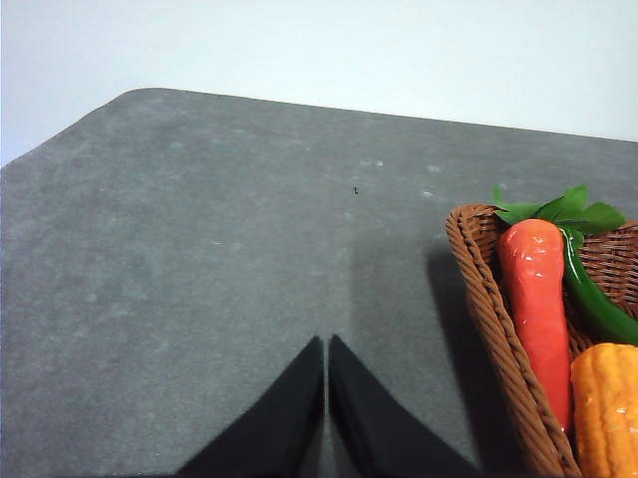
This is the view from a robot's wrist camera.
Operator: Which one's further back, the carrot near column 534, row 299 or point column 274, row 184? Reply in plain English.
Robot: In terms of distance to the camera, between the carrot near column 534, row 299 and point column 274, row 184 the larger belongs to point column 274, row 184.
Operator: Tell me how far into the scene point column 122, row 195 sits, measured from the camera. Use metres. Reply in plain English.
Robot: Looking through the camera, point column 122, row 195 is about 0.427m away.
Operator: What is the distance between the camera and point column 389, row 291 (metres)? Reply in plain English.
Robot: The camera sees point column 389, row 291 at a depth of 0.348m.
Operator: Length of the straight line joining the carrot near column 534, row 299 and point column 467, row 368 (metres)? Reply in plain English.
Robot: The straight-line distance between the carrot near column 534, row 299 and point column 467, row 368 is 0.061m.
